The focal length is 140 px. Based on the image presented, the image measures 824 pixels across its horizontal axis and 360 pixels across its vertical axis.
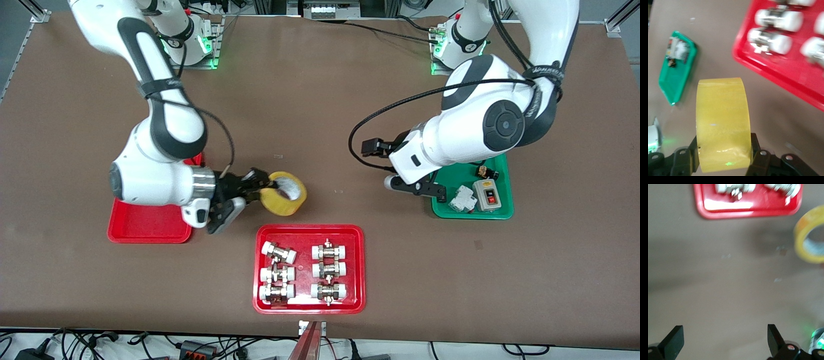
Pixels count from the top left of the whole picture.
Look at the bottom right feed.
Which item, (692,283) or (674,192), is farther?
(692,283)

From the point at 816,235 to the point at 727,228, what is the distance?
0.38 m

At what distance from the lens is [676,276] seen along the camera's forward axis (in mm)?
435

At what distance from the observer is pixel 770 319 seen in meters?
0.64

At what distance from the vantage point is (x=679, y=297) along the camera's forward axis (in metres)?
0.46

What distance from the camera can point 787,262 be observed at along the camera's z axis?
1.871ft

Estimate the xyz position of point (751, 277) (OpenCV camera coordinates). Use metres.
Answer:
(0.058, 0.020, 0.533)

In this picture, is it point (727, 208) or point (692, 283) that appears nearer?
point (727, 208)

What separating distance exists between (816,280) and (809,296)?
0.09 m

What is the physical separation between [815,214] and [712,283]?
0.35 metres

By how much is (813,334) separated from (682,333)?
877 millimetres

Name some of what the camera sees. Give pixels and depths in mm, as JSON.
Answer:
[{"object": "tape", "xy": [799, 233], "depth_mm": 335}]

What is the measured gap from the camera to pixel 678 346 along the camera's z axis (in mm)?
137

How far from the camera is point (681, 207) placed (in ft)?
1.25

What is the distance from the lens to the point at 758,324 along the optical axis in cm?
62.5

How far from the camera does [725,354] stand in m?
0.61

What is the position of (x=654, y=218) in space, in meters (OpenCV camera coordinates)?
(-0.213, -0.139, 0.369)

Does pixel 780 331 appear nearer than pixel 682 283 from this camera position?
No
